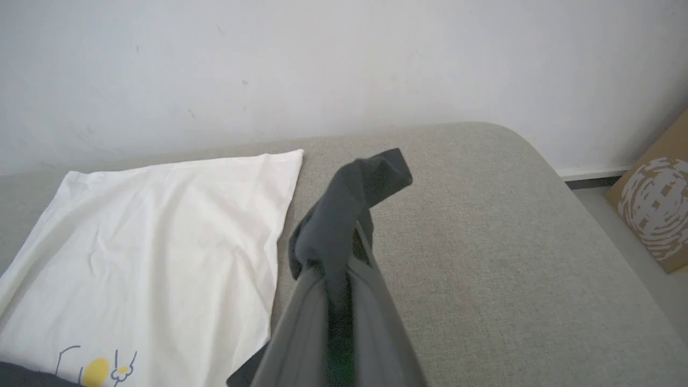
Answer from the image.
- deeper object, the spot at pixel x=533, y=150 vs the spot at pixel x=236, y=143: The spot at pixel x=236, y=143.
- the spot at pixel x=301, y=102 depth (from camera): 0.518 metres.
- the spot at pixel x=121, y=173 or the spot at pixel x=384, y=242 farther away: The spot at pixel x=121, y=173.
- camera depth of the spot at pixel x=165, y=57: 0.443 metres.
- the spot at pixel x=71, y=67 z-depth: 0.444 metres.
